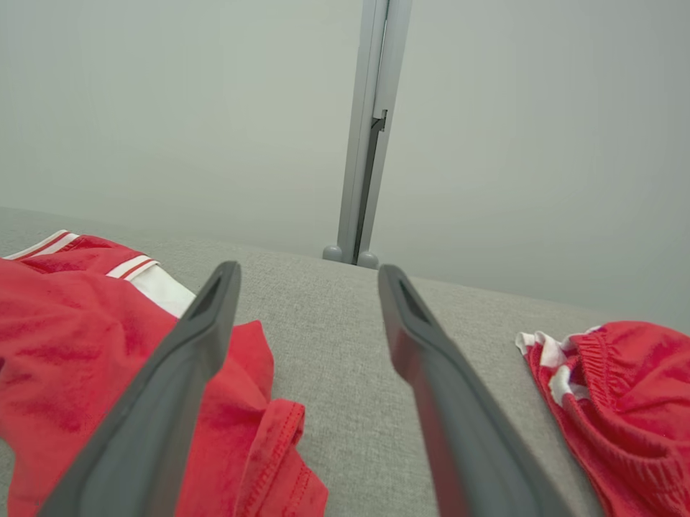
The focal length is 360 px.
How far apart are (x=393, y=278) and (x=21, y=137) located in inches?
40.29

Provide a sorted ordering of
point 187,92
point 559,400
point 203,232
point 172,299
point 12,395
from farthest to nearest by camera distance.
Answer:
point 203,232, point 187,92, point 172,299, point 559,400, point 12,395

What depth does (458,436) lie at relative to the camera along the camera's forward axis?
6.3 centimetres

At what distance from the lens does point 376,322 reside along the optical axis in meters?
0.297

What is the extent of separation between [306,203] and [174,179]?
11.41 inches

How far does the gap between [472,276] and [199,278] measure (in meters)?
0.517

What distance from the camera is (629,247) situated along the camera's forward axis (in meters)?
0.599

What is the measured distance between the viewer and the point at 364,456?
0.190m

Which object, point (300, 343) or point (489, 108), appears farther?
point (489, 108)

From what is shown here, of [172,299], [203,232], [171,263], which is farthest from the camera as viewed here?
[203,232]

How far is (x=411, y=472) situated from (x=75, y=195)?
0.929m

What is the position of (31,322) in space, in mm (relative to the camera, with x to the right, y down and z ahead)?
(-180, 37, 181)

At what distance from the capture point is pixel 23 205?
2.660 ft

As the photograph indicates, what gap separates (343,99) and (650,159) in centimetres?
46.8

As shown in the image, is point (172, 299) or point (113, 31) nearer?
point (172, 299)

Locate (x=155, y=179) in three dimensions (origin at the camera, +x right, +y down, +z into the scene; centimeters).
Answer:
(-40.4, -17.0, 70.5)

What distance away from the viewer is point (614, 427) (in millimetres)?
193

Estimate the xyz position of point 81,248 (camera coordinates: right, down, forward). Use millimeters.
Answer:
(-235, -9, 287)

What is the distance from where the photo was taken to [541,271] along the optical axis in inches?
25.45

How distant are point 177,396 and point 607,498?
8.59 inches

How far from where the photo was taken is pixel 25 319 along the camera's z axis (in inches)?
7.17

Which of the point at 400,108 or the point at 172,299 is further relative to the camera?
the point at 400,108

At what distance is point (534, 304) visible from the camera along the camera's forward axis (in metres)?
0.377
